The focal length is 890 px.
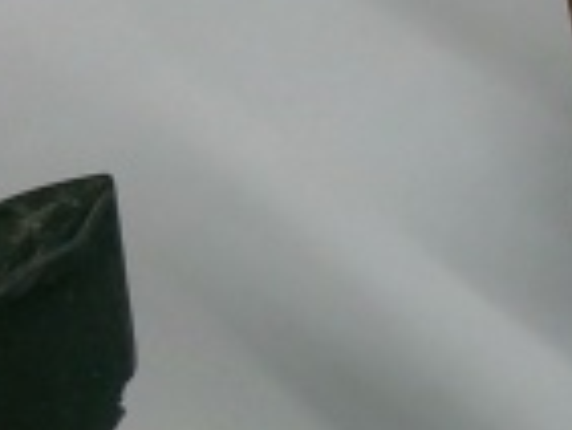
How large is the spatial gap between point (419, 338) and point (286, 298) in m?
0.049

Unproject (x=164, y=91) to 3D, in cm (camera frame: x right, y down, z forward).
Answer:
(-4.9, -5.3, 38.7)

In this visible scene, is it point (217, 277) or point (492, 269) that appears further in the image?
point (217, 277)

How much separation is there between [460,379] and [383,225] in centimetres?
6.8

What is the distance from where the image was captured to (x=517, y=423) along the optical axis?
25.1 centimetres

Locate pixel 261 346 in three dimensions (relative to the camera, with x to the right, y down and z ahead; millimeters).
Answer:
(-6, 41, 291)

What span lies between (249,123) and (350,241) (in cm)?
7.9

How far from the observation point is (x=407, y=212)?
31.3 cm

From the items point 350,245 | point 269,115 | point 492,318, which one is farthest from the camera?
point 269,115

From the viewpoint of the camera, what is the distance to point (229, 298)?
1.009ft

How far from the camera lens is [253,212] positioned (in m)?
0.330

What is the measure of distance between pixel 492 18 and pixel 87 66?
0.179 m

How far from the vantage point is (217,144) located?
35.9cm

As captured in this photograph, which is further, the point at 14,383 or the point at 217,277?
the point at 217,277

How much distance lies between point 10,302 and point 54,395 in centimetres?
1.0

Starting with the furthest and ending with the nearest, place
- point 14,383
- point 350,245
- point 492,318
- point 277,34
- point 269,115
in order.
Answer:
point 277,34 → point 269,115 → point 350,245 → point 492,318 → point 14,383

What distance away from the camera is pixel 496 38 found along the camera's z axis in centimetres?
36.3

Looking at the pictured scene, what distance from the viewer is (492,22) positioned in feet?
1.213

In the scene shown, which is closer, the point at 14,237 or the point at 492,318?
the point at 14,237

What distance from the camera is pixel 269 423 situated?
273mm

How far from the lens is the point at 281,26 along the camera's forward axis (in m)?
0.400

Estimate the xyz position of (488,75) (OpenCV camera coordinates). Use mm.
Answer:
(82, -57, 349)

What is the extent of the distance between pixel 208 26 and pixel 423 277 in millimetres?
178
